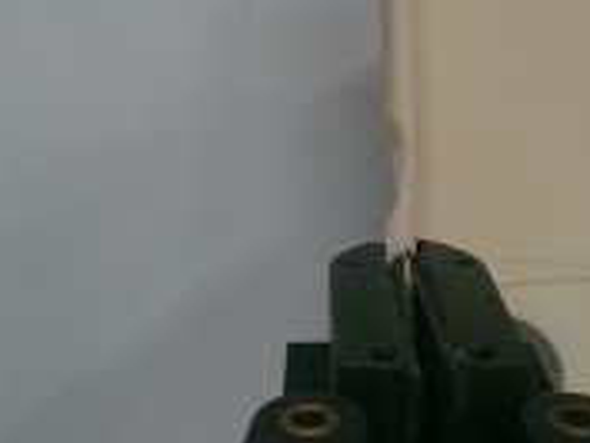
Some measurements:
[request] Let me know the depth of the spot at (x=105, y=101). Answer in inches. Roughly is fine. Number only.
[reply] 8
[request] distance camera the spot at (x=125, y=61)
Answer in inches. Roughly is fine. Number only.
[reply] 8
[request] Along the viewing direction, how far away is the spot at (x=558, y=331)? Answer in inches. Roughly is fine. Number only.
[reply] 4
